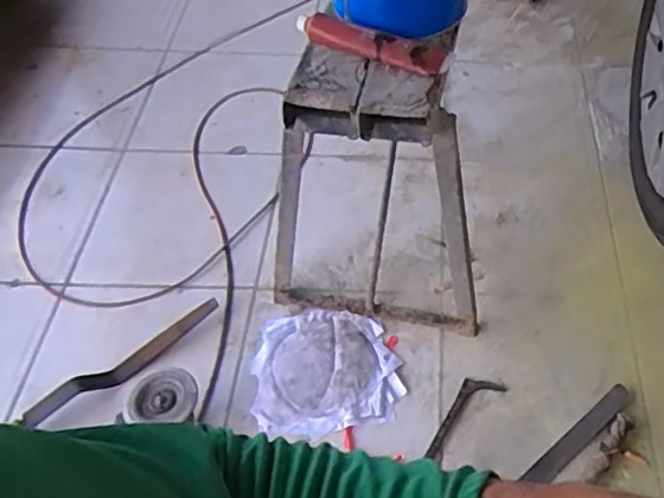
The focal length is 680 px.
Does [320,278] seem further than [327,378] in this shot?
Yes

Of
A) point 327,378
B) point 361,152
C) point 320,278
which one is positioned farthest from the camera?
point 361,152

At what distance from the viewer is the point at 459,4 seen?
803mm

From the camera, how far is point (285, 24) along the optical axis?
65.92 inches

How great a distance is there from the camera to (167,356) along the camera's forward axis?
43.62 inches

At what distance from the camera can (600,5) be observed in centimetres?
160.7

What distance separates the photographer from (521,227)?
1.214m

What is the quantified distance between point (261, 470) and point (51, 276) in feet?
3.204

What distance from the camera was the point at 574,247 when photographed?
1.162m

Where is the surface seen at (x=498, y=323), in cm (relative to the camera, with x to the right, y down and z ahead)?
(27.2, 12.1, 108.1)

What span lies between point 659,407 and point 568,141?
59.8 centimetres

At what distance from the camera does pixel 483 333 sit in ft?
3.499

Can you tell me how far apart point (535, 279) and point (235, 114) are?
0.722m

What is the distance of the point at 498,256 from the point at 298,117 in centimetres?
55.0

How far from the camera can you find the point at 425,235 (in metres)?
1.204

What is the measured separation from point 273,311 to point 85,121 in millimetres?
678

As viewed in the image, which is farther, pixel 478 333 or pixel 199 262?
pixel 199 262

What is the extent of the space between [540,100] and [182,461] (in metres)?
1.279

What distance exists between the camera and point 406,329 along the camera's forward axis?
3.580ft

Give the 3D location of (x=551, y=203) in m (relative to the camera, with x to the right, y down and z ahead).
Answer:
(0.418, -0.086, 1.234)

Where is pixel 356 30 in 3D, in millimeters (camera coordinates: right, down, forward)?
(29, -251, 769)

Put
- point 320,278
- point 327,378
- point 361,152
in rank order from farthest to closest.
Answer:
point 361,152 → point 320,278 → point 327,378
